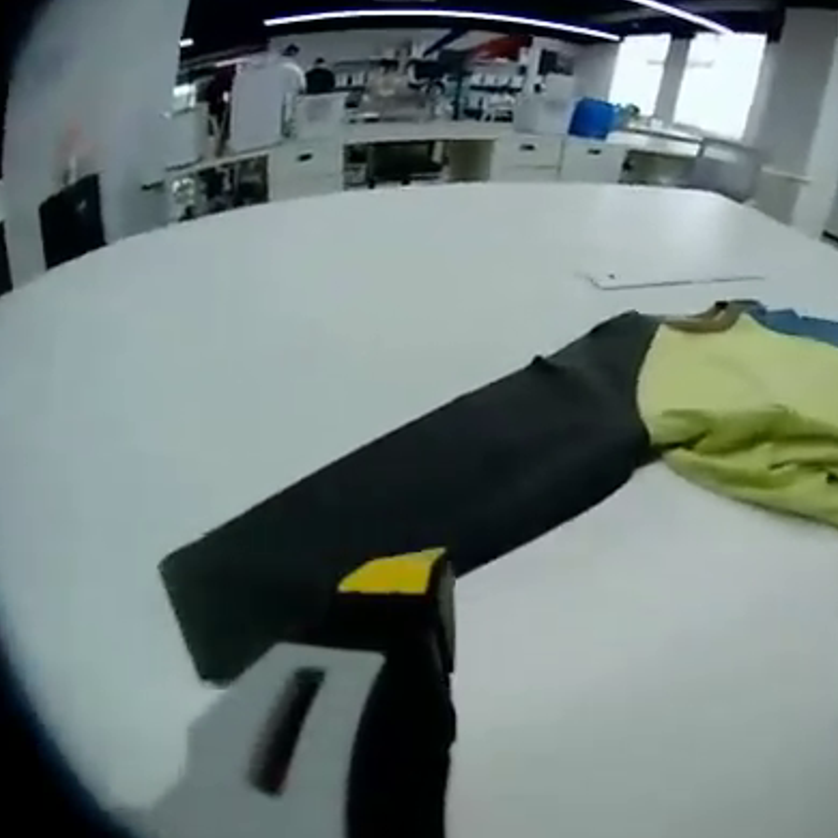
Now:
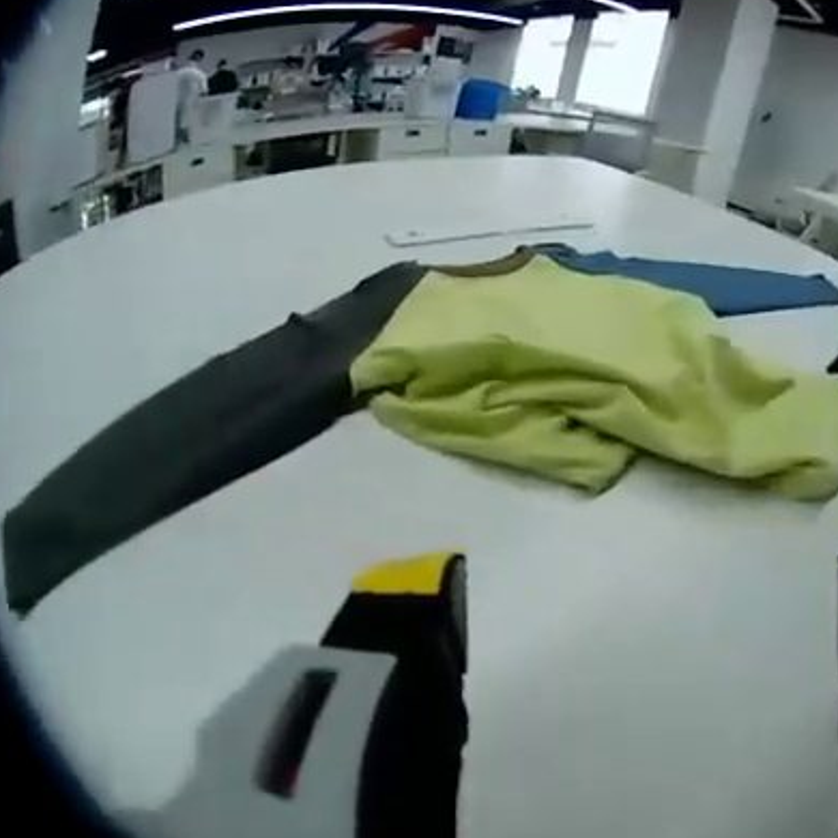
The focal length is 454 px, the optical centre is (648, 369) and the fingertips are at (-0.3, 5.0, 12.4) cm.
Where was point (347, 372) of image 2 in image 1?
[644, 428]
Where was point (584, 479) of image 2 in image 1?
out of view
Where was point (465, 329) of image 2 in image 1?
[722, 391]
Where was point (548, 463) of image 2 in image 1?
[824, 511]
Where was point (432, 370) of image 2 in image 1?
[721, 431]
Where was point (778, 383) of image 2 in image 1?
out of view
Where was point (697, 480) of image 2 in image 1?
out of view
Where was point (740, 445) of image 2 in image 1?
out of view
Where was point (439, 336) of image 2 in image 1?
[710, 397]
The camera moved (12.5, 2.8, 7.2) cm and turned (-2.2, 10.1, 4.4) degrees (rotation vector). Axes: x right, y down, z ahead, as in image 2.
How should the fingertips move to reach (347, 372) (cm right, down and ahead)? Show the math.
In image 1: (644, 428)
Lens distortion: too large to triangulate
Depth: about 23.0 cm
Right of the camera: about -18.2 cm
Down from the camera: about 0.2 cm
From the fingertips = (right, down, depth) - fingertips = (-18.2, 0.2, 23.0) - (-0.3, 5.0, 12.4) = (-17.9, -4.8, 10.6) cm
Would the fingertips close on that exact spot? no
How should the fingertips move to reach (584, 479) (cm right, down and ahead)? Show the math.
In image 1: out of view, so can't triangulate
Depth: about 22.4 cm
Right of the camera: about -3.2 cm
Down from the camera: about 5.6 cm
From the fingertips = (right, down, depth) - fingertips = (-3.2, 5.6, 22.4) - (-0.3, 5.0, 12.4) = (-2.9, 0.6, 10.0) cm
Would the fingertips close on that exact spot? no
